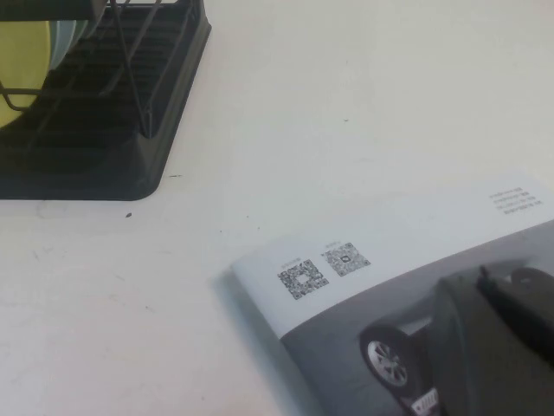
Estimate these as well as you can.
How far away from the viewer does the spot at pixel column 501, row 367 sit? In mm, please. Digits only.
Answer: 76
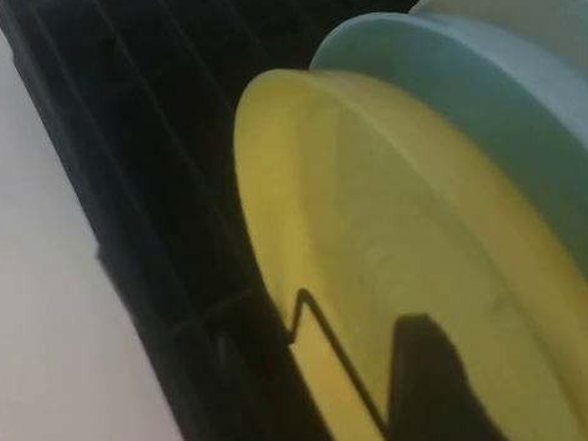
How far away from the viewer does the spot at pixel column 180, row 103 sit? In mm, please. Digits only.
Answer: 370
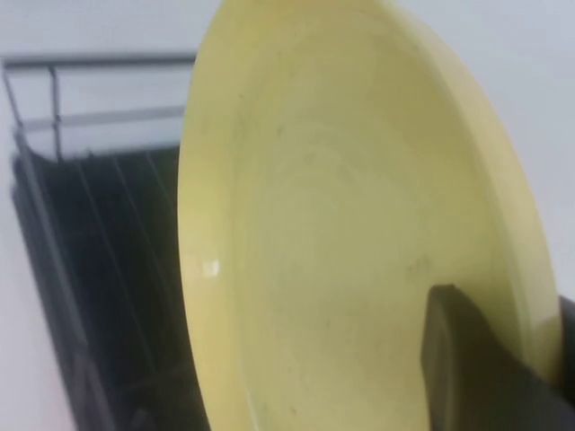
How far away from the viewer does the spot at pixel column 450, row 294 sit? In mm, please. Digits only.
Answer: 109
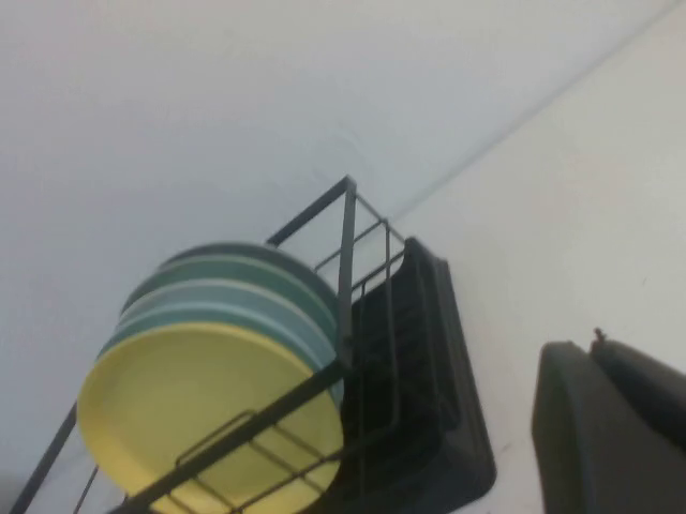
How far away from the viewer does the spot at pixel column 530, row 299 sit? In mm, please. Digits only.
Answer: 473
